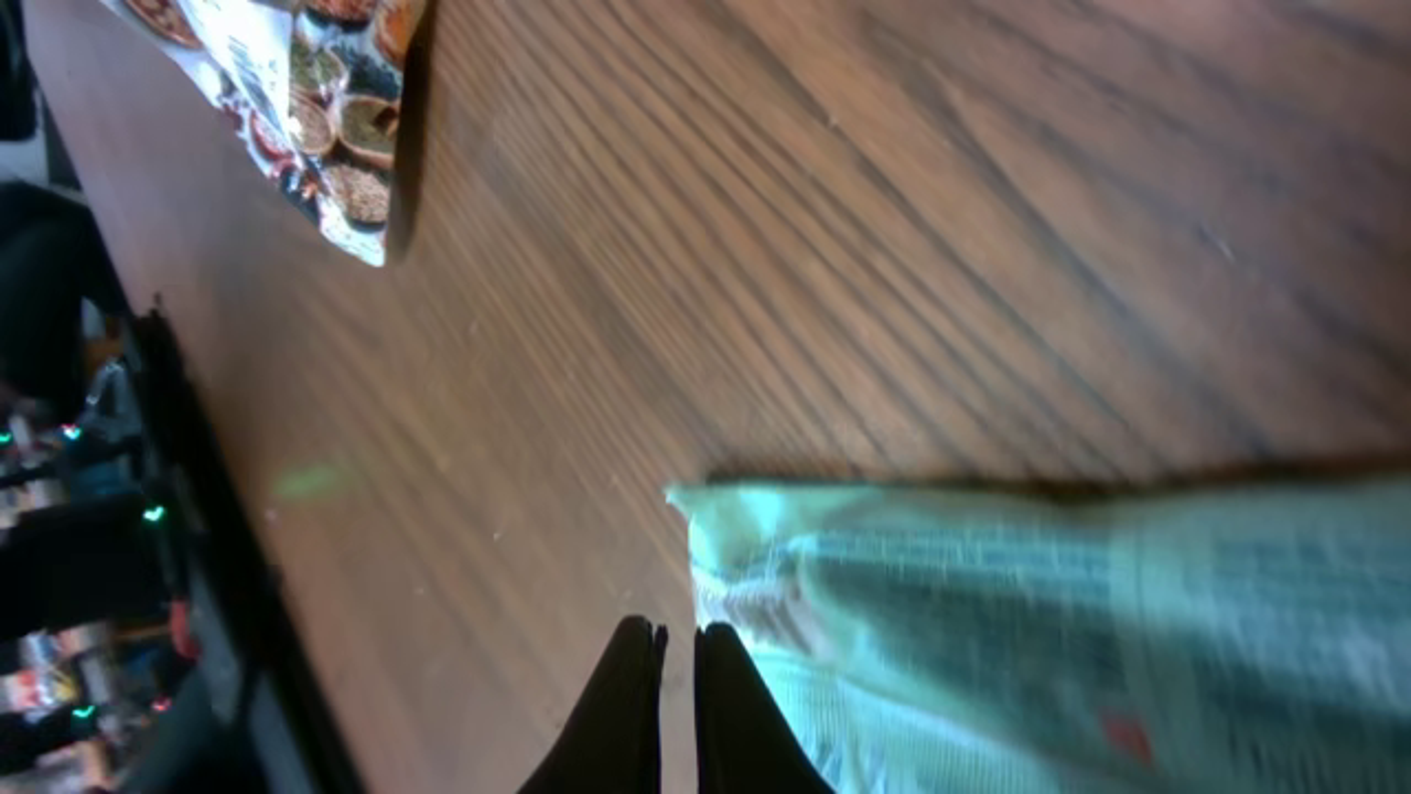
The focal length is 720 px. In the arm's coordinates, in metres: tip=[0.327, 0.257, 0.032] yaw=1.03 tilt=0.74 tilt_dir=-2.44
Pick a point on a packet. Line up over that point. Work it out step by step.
Packet: pixel (292, 62)
Going straight down, the gripper lands at: (838, 565)
Offset right in the image ≈ -0.143 m
Offset up in the image ≈ 0.098 m
Image right, in the arm's axes = (cos(yaw), sin(yaw)) = (cos(1.03), sin(1.03)) = (0.515, 0.857)
Image up, in the arm's axes = (-sin(yaw), cos(yaw)) = (-0.857, 0.515)
Move = offset right * image right + offset up * image up = -0.143 * (0.515, 0.857) + 0.098 * (-0.857, 0.515) = (-0.158, -0.072) m
Target = tip + move = (0.327, 0.257) + (-0.158, -0.072) = (0.169, 0.185) m
Distance to move = sqrt((-0.158)^2 + (-0.072)^2) = 0.174 m
Lined up already (within 0.02 m)? 0.174 >= 0.02, so no
